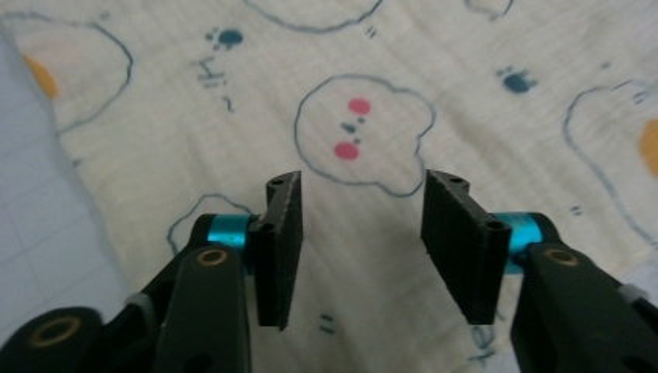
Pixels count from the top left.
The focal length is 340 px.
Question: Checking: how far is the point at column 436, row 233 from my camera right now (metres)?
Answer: 0.087 metres

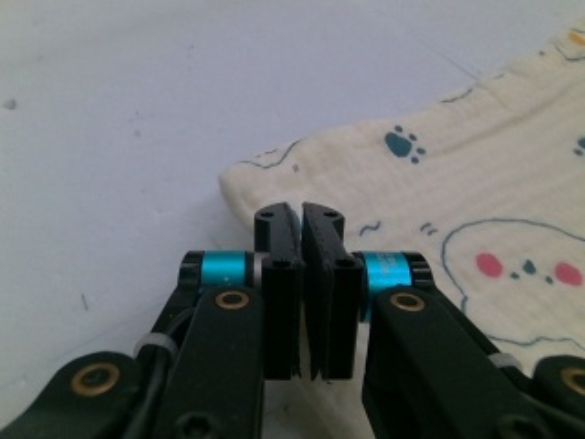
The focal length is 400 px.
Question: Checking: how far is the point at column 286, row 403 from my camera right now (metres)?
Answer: 0.088 metres

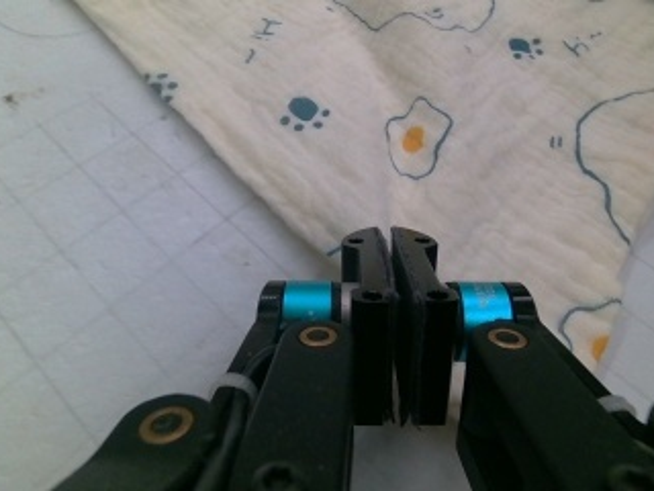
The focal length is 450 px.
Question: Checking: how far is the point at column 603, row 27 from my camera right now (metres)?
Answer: 0.194 metres

